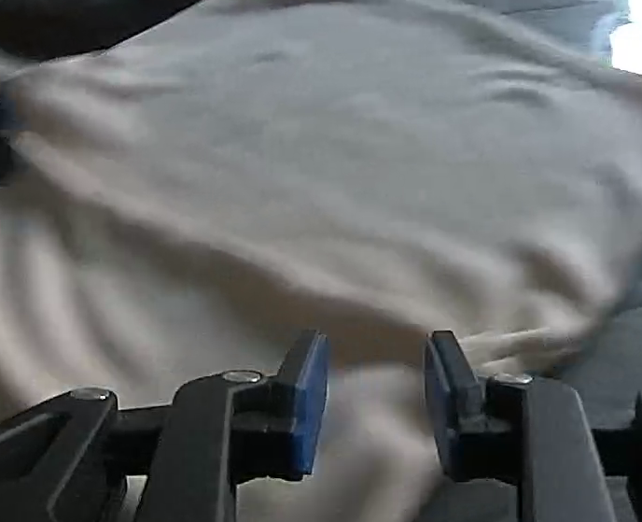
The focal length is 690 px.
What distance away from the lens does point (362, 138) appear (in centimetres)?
29.0

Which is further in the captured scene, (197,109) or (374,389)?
(197,109)

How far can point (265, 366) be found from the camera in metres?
0.211

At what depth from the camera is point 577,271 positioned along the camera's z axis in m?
0.226

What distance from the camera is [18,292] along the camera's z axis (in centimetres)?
23.1

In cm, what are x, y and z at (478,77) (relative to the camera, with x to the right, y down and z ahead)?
(7.5, -8.8, 31.9)

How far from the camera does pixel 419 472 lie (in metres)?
0.179

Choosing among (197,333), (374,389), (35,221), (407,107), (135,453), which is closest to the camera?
(135,453)

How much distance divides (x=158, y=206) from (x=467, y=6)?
9.22 inches

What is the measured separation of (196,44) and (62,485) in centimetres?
32.0

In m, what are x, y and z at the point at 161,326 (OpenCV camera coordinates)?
(-0.053, 0.022, 0.225)

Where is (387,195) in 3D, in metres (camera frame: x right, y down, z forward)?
(0.025, -0.025, 0.263)

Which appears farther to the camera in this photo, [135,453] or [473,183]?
[473,183]

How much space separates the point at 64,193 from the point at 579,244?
0.201m

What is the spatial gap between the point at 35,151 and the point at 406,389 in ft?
0.641

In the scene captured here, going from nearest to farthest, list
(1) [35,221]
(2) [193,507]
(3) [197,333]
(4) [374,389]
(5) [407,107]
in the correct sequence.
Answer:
1. (2) [193,507]
2. (4) [374,389]
3. (3) [197,333]
4. (1) [35,221]
5. (5) [407,107]

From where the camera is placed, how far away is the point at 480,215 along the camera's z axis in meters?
0.253

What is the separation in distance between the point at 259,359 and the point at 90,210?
0.101 m

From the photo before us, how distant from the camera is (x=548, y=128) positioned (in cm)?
28.6

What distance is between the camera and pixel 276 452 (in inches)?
3.86

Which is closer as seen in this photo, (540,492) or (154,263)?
(540,492)

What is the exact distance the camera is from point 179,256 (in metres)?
0.245
